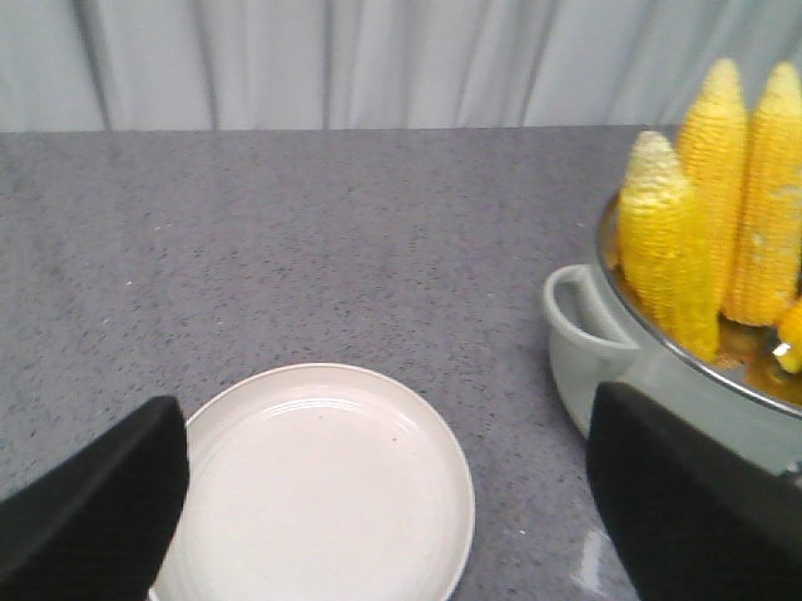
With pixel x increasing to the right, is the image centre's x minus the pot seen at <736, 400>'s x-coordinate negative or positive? Negative
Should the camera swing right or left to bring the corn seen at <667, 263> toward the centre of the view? Right
